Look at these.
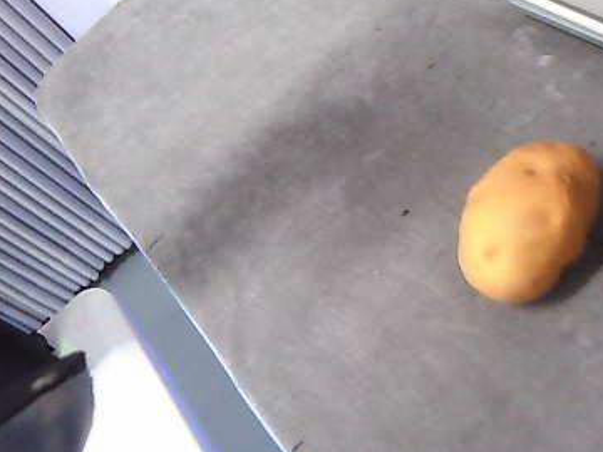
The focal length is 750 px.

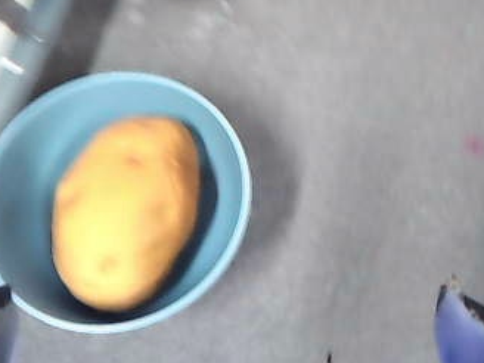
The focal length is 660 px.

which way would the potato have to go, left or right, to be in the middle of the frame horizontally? right
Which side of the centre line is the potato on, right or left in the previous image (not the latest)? right
